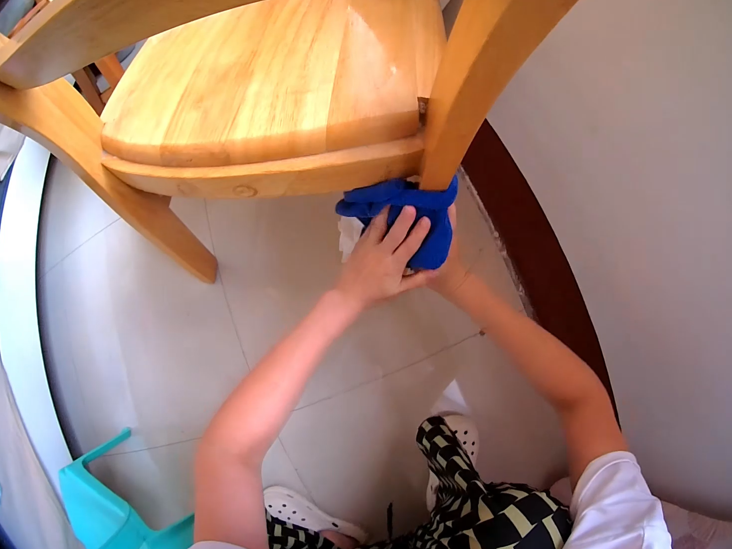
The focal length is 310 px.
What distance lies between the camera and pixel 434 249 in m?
0.306

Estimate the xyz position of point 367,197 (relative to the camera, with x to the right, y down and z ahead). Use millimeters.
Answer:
(1, -75, 295)

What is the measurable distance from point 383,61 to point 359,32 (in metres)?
0.061

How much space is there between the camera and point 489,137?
0.545 metres

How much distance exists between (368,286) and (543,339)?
22.0 centimetres

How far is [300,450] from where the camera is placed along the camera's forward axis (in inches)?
21.81

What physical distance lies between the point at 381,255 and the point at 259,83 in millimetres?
221

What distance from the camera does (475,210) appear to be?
66.3 centimetres

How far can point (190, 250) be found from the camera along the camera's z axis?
1.601 ft

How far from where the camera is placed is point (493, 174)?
1.906 feet

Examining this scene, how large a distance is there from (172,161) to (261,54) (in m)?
0.141

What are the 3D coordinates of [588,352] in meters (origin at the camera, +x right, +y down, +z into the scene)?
(0.420, 0.154, 0.463)

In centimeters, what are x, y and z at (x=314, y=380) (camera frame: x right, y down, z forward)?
(-12.7, 25.4, 70.5)

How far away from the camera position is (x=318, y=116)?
227 millimetres

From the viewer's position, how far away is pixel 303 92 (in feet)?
0.763

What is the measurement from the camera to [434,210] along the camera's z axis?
28.0 cm

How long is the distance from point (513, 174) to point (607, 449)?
19.46 inches

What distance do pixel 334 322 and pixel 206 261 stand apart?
36.3 centimetres
